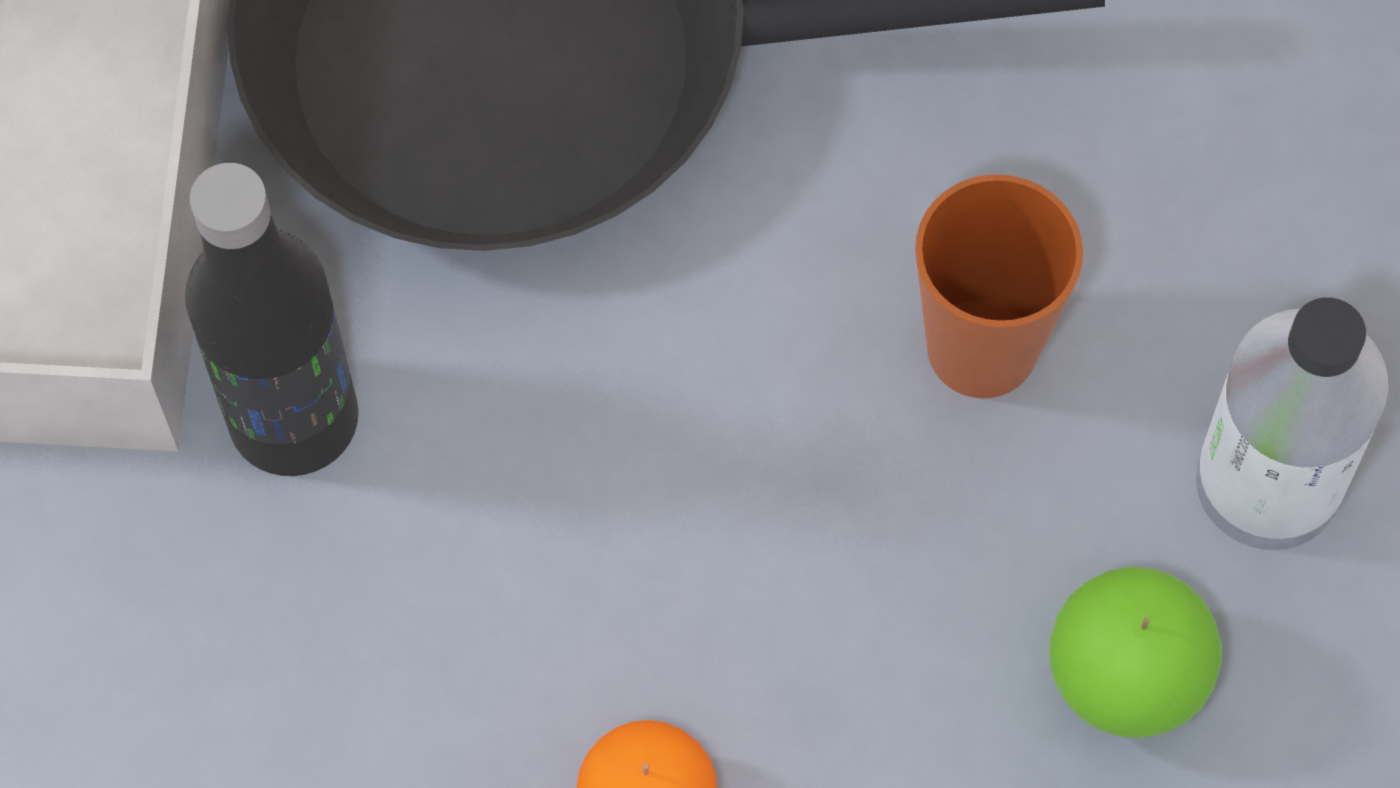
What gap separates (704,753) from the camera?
4.948 ft

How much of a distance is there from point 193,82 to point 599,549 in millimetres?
280

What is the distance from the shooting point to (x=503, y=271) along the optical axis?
1638 millimetres

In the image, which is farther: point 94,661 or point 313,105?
point 313,105

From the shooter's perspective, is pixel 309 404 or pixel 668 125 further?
pixel 668 125

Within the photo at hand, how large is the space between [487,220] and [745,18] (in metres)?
0.152

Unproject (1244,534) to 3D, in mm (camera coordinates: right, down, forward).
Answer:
(243, 63, 1575)

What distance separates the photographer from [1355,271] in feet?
5.367

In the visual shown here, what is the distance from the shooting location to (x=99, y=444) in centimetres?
160.3

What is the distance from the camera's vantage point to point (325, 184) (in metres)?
1.623

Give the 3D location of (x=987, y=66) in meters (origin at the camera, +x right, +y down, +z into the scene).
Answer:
(0.137, -0.156, 1.678)

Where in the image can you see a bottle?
[1291, 425]

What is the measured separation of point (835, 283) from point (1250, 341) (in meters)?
0.228

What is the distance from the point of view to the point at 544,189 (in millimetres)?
1650

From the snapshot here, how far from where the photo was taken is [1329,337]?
4.714 feet

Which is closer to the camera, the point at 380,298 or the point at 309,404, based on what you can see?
the point at 309,404

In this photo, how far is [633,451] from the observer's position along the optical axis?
1604 mm

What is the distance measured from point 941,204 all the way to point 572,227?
0.177 meters
